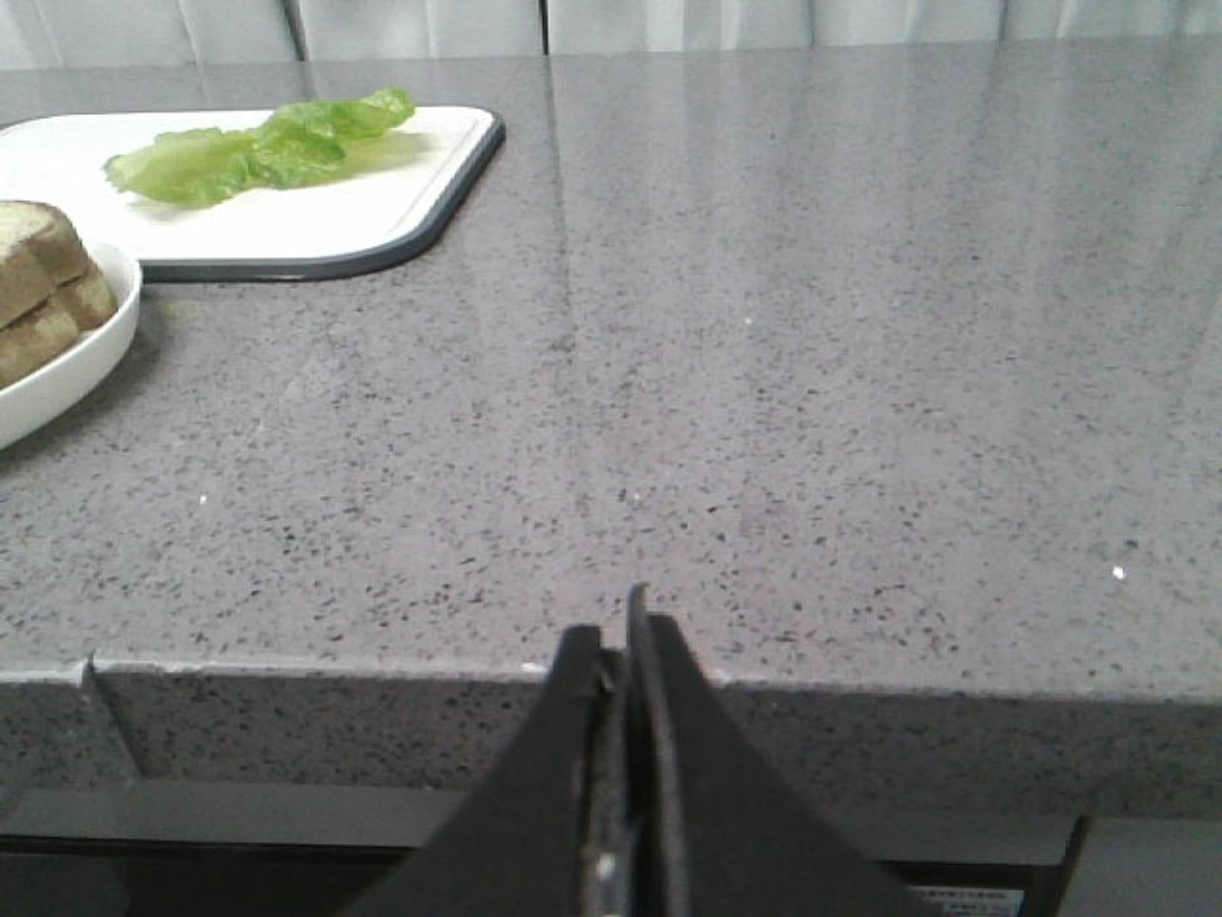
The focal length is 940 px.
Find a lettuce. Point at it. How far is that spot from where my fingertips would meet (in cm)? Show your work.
Where the fingertips would meet: pixel (629, 694), depth ≈ 11.7 cm
Lettuce: pixel (258, 151), depth ≈ 46.0 cm
Forward = object depth - fingertip depth = 46.0 - 11.7 = 34.3 cm
Right of the fingertips ≈ -17.1 cm
Down from the fingertips ≈ -17.0 cm
Distance = √(forward² + right² + down²) = √(34.3² + (-17.1)² + (-17.0)²) = 41.9 cm
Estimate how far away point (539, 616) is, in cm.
20.9
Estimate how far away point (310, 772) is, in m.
0.21
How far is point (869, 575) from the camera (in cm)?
21.6
